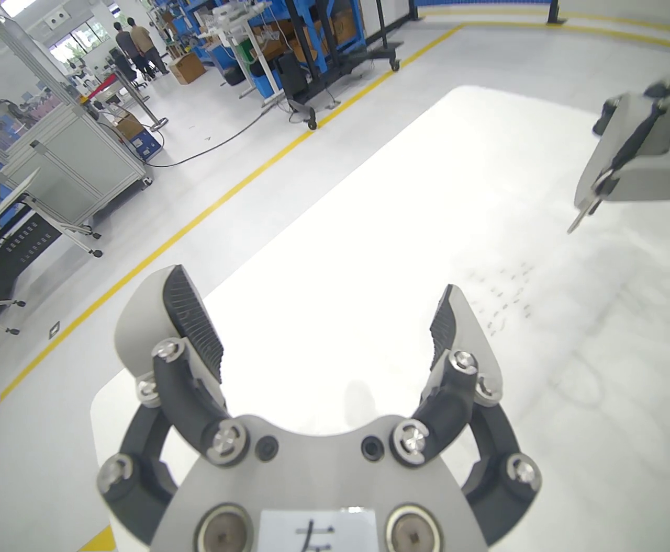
Tell me the distance from the viewpoint to pixel column 256, row 338.
0.37m
Tell me the distance from the viewpoint to pixel column 178, row 160.
2.70m
Tell me the distance from the viewpoint to pixel column 527, row 22.
1.87m
Tell me the distance from the viewpoint to pixel column 359, row 221.
0.42m
